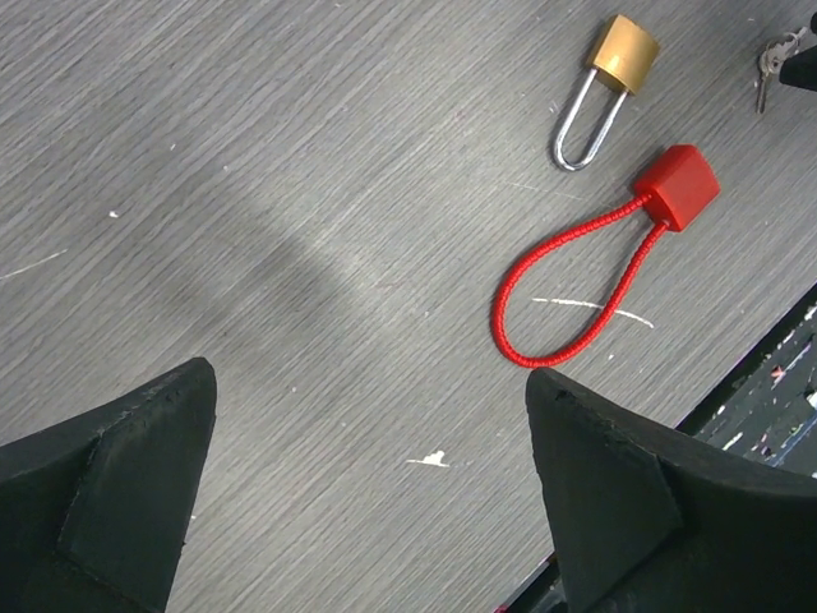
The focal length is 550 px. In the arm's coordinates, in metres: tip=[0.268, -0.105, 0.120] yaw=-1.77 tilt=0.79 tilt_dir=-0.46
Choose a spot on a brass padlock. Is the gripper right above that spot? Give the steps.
Brass padlock: at (626, 50)
Spot straight below the gripper: (309, 322)
Offset right in the picture ≈ 0.149 m
Offset up in the picture ≈ 0.128 m
Picture right, in the arm's axes = (cos(yaw), sin(yaw)) = (cos(-1.77), sin(-1.77)) = (-0.198, -0.980)
Picture up, in the arm's axes = (-sin(yaw), cos(yaw)) = (0.980, -0.198)
Move = offset right · picture right + offset up · picture up = 0.149 · (-0.198, -0.980) + 0.128 · (0.980, -0.198) = (0.096, -0.171) m
Target = tip + move = (0.268, -0.105) + (0.096, -0.171) = (0.364, -0.276) m
Distance to move = √(0.096² + (-0.171)²) = 0.196 m
Lined up (within 0.02 m)? 0.196 ≥ 0.02, so no
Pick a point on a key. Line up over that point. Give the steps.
Key: at (784, 47)
Spot straight below the gripper: (309, 322)
Offset right in the picture ≈ 0.263 m
Offset up in the picture ≈ 0.145 m
Picture right, in the arm's axes = (cos(yaw), sin(yaw)) = (cos(-1.77), sin(-1.77)) = (-0.198, -0.980)
Picture up, in the arm's axes = (-sin(yaw), cos(yaw)) = (0.980, -0.198)
Move = offset right · picture right + offset up · picture up = 0.263 · (-0.198, -0.980) + 0.145 · (0.980, -0.198) = (0.090, -0.286) m
Target = tip + move = (0.268, -0.105) + (0.090, -0.286) = (0.358, -0.391) m
Distance to move = √(0.090² + (-0.286)²) = 0.300 m
Lined up already (within 0.02 m)? 0.300 ≥ 0.02, so no
